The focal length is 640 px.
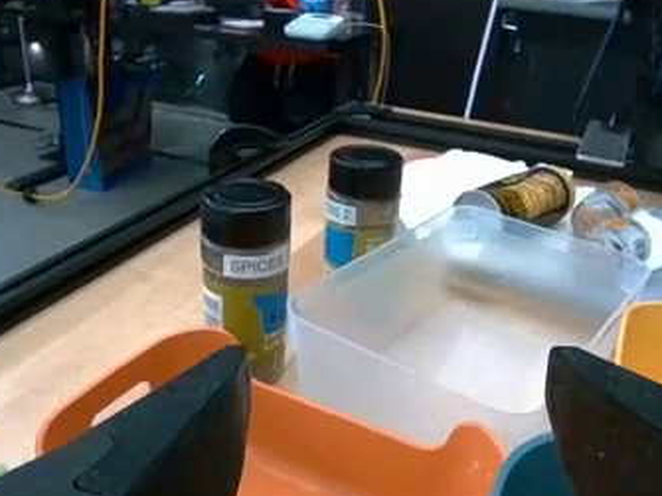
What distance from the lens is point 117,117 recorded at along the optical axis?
118.06 inches

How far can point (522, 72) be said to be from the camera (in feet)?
3.732

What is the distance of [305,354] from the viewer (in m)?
0.292

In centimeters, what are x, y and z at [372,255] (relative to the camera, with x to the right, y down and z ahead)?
(2.3, 0.5, 35.3)

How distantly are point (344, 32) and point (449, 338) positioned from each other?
2.107 metres

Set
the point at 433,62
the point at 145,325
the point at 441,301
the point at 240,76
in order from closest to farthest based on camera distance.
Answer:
the point at 145,325 < the point at 441,301 < the point at 433,62 < the point at 240,76

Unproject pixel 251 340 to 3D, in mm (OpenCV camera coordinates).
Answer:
(-41, 48, 325)

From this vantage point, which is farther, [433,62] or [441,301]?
[433,62]

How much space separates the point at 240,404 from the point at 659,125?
69.1 centimetres

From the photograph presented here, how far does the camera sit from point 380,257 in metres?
0.362

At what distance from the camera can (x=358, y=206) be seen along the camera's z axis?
1.245 ft

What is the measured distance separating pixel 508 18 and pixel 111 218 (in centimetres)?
203.2

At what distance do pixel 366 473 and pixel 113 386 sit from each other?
0.109m

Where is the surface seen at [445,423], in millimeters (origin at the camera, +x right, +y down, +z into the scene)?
(45, 69, 248)

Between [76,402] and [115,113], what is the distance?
9.712ft

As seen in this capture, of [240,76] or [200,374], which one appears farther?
[240,76]

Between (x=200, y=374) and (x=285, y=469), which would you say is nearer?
(x=200, y=374)

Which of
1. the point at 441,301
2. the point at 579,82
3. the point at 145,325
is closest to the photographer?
the point at 145,325

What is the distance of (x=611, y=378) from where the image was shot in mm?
91

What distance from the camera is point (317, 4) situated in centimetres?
253.3

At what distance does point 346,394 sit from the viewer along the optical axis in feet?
0.910

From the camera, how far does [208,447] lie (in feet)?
0.271

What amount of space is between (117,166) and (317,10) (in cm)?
124.0
